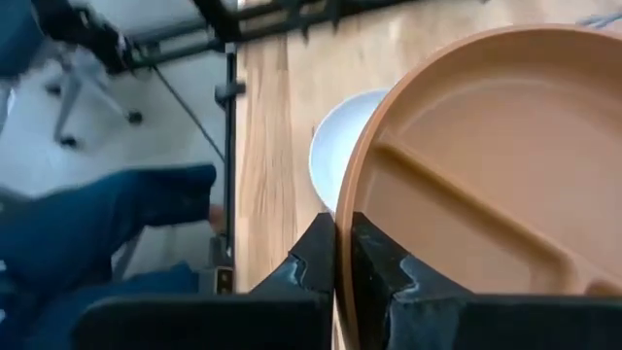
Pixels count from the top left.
Input: From this vantage point, how far off is point (489, 324)?
Output: about 0.036 m
Input: Depth of point (42, 121) from the viewer?
Output: about 1.784 m
Input: How far does point (592, 244) lie from the point of view of this shot?
Output: about 0.128 m
Input: closest to cam between point (174, 176) and point (475, 115)?
Output: point (475, 115)
Input: Along the viewing direction, how far away is point (114, 152)?
Output: about 1.569 m
Input: I'd like the distance from the camera to point (185, 179).
Output: about 0.885 m
Input: For the log: distance between point (42, 121) and point (489, 324)?
Output: about 2.359 m
